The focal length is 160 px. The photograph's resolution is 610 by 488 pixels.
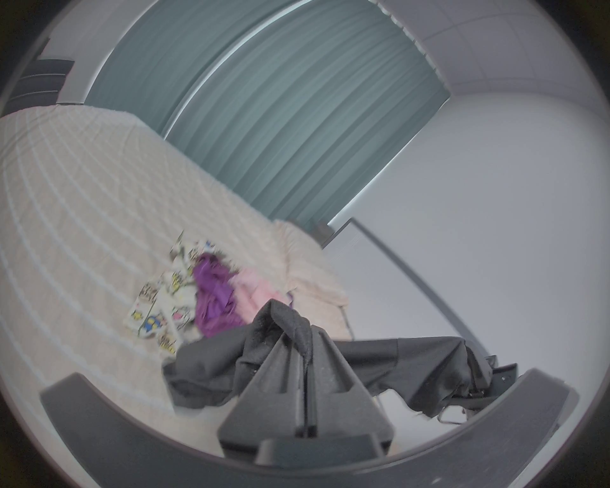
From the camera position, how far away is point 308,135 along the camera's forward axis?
128.8 centimetres

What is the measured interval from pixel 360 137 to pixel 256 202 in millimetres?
1171

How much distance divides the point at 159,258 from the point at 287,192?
130.1 centimetres

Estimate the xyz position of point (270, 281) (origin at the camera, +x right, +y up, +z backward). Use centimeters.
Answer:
(-13.8, -15.6, -65.6)

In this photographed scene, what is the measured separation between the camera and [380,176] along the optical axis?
146.2 cm

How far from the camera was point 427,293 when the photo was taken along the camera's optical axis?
0.605 meters

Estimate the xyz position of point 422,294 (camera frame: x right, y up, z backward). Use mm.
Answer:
(521, -227, -619)

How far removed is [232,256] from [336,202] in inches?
51.82

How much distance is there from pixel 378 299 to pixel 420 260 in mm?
292

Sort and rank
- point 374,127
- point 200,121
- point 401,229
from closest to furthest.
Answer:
point 401,229 < point 200,121 < point 374,127

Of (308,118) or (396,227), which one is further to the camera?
(308,118)

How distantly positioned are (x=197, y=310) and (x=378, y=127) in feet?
6.180

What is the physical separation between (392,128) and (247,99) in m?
1.378

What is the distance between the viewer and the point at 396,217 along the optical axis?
102.2 cm

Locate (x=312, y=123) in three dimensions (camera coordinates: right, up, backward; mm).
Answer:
(67, 1049, -1235)

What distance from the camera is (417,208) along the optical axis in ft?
3.013

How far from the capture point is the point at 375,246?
1.004 meters

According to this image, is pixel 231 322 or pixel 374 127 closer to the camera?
pixel 231 322

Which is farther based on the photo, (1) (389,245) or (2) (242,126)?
(2) (242,126)

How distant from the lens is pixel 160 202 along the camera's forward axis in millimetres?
478

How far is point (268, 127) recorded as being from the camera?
1203 mm

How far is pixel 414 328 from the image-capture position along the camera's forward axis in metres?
0.560

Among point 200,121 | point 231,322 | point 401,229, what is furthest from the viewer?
point 200,121
